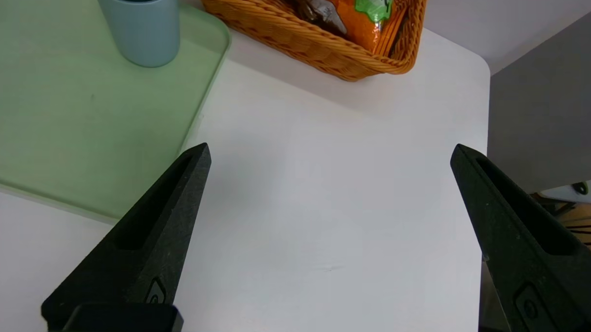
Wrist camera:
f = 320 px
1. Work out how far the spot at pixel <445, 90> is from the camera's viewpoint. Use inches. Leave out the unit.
19.4
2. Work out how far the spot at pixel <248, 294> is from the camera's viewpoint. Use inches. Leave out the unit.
12.7
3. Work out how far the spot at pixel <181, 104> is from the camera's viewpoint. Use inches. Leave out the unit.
14.3
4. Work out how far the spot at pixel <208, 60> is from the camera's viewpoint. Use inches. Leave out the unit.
15.3
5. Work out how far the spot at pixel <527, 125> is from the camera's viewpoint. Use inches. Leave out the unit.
28.1
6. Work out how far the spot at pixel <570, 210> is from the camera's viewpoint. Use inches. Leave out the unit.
45.7
